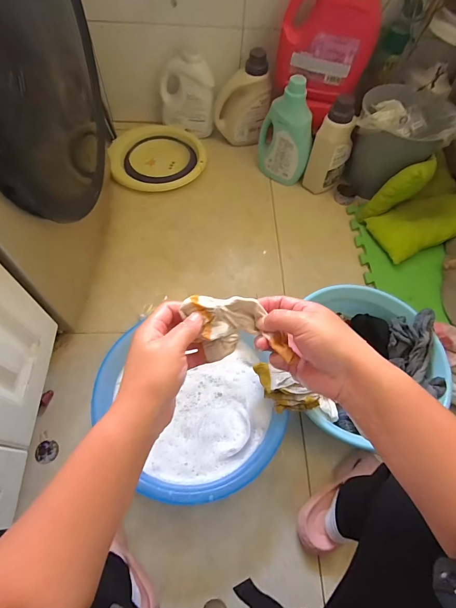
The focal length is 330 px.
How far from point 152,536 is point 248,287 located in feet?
1.952

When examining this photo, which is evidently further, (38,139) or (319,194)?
(319,194)

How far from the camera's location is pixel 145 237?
0.954 metres

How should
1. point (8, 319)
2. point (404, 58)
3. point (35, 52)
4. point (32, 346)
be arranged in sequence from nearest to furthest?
point (8, 319), point (32, 346), point (35, 52), point (404, 58)

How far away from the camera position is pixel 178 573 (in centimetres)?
59.6

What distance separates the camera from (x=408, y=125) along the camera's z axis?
0.911 metres

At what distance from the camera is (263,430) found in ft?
2.141

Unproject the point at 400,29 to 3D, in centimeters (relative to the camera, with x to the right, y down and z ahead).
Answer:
(49.4, -78.6, 95.1)

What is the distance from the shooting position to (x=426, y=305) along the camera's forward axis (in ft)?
2.996

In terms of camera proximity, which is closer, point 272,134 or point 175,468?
point 175,468

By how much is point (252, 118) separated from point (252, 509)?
1.128 meters

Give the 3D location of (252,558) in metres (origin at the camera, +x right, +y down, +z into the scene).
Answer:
(0.047, 0.482, 0.628)

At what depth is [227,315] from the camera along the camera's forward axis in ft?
1.058

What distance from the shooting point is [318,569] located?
24.35 inches

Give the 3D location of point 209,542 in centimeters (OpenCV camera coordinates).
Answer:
(-3.5, 44.8, 62.2)

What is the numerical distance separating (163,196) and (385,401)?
963 millimetres

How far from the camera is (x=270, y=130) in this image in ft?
3.327

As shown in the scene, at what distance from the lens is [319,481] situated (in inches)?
26.87

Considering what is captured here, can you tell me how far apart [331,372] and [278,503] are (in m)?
0.531

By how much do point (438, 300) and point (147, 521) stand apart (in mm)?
897

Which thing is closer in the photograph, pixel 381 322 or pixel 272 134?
pixel 381 322

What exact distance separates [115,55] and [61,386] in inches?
40.62

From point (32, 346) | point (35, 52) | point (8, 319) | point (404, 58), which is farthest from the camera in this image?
point (404, 58)
